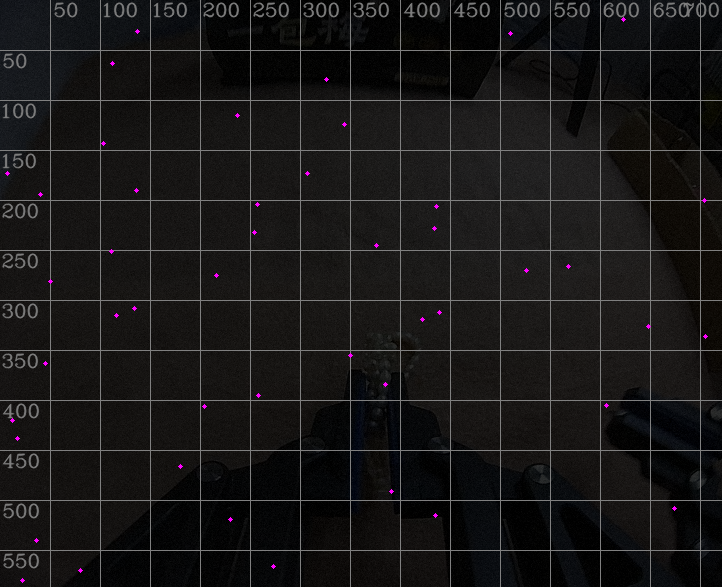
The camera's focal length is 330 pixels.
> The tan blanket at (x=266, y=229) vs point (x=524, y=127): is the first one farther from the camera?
No
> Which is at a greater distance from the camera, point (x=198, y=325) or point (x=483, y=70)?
Point (x=483, y=70)
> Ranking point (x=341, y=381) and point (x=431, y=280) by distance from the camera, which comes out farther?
Point (x=431, y=280)
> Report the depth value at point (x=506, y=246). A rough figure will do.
~174 millimetres
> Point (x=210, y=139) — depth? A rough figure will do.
~192 millimetres
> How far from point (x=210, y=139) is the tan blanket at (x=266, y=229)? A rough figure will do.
~96 millimetres
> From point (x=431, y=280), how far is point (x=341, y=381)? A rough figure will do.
~66 millimetres
